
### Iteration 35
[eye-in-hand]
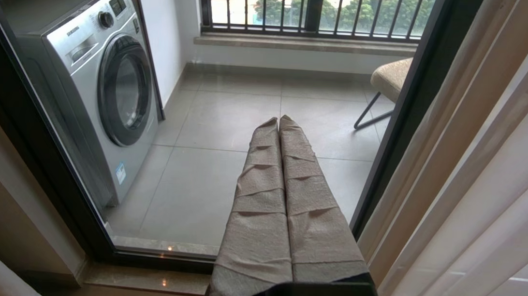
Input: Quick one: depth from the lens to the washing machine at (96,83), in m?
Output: About 1.07m
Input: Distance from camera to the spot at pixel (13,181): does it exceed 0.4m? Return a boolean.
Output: True
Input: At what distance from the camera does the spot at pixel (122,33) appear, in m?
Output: About 1.20m
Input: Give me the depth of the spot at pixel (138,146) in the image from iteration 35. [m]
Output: About 1.45m

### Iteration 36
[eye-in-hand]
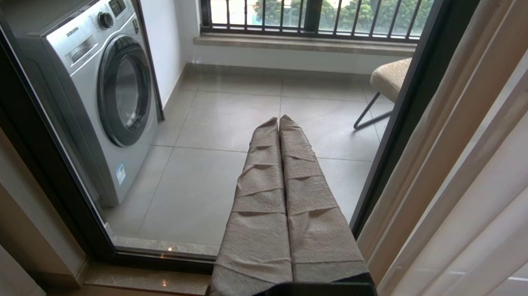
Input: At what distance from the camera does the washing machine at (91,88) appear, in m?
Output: About 1.05m
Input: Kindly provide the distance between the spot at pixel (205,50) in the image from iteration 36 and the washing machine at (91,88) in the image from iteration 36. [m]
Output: About 1.18m
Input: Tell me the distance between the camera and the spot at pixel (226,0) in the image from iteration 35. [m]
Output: About 2.00m

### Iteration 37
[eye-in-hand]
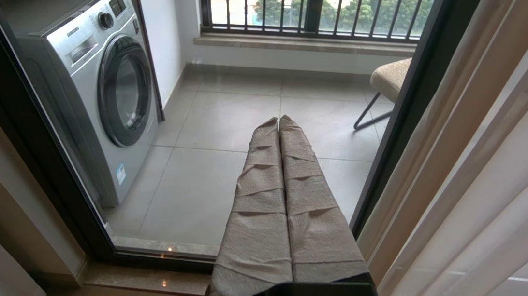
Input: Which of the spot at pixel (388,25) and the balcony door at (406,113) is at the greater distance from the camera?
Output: The spot at pixel (388,25)
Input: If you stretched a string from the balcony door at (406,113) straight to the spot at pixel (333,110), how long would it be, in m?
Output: About 1.27m
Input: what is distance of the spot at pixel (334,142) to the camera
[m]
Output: About 1.76m

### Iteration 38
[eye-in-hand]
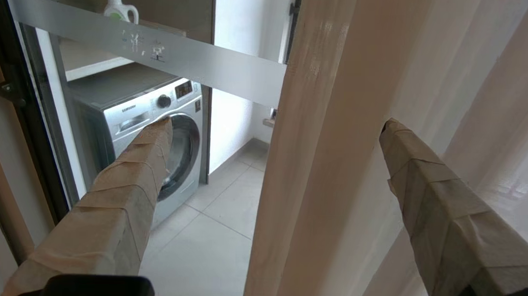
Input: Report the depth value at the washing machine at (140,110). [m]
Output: About 1.26m
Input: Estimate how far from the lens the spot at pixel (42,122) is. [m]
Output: About 0.84m

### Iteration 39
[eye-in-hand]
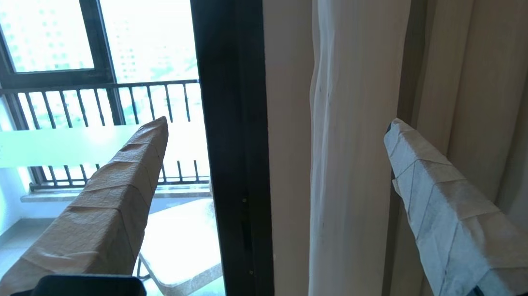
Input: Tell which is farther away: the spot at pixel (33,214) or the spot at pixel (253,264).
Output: The spot at pixel (33,214)

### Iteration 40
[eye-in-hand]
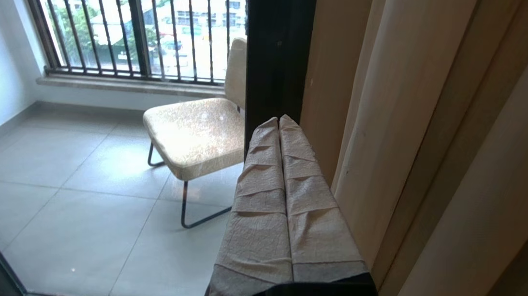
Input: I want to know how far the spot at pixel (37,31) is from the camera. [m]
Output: About 2.08m
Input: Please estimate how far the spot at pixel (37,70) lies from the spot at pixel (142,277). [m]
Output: About 1.79m
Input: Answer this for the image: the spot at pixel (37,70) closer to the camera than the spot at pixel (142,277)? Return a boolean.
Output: False
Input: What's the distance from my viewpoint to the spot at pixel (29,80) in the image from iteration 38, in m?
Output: About 0.78m
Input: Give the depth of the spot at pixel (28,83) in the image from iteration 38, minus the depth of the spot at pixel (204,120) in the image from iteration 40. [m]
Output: -0.85m
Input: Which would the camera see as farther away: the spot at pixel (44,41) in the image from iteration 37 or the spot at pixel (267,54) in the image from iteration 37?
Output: The spot at pixel (267,54) in the image from iteration 37
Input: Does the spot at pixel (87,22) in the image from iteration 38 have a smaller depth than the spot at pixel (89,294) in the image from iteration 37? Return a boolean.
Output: True
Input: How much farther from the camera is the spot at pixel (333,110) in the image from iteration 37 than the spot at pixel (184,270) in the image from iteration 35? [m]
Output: 0.76m
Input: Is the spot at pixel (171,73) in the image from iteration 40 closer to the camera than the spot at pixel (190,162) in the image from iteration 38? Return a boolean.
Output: False
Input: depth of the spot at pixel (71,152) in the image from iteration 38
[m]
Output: About 1.02m
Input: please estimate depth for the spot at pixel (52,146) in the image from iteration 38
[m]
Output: About 0.90m
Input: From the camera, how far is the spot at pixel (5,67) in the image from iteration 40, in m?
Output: About 2.01m
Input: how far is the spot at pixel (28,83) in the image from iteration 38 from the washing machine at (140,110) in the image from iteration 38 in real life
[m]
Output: About 0.49m
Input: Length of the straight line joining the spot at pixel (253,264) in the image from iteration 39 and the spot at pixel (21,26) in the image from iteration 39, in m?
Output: About 2.32m
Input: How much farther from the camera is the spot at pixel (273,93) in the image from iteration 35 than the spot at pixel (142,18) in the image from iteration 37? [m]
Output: 0.60m
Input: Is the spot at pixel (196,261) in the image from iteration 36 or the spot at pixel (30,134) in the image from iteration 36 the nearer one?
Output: The spot at pixel (30,134) in the image from iteration 36
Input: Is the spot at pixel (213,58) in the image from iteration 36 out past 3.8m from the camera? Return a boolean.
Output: False
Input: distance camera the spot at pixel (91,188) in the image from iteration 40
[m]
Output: About 1.70m
